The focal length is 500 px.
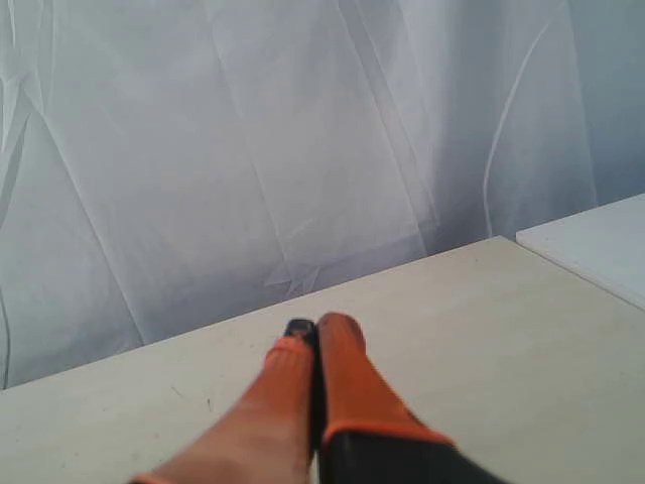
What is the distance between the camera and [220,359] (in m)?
0.61

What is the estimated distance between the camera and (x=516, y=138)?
793 millimetres

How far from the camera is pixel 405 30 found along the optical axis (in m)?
0.72

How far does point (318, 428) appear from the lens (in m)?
0.10

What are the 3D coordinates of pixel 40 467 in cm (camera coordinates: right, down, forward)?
(-28.1, 24.8, 50.2)

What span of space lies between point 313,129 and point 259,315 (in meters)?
0.28

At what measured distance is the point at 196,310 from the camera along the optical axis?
0.79 m

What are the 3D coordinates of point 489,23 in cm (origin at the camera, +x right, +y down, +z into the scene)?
(24.6, -28.7, 73.2)

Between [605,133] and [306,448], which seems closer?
[306,448]

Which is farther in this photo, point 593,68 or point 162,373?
point 593,68

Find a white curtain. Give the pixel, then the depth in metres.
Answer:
[252,151], 0.727 metres

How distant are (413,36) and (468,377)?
486mm

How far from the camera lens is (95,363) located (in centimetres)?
68.7

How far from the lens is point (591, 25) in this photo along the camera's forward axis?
0.76 meters

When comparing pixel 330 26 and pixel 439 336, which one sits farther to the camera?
pixel 330 26

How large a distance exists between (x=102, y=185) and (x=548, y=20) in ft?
2.27

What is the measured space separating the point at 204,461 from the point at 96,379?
665mm

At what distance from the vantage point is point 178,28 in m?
0.67
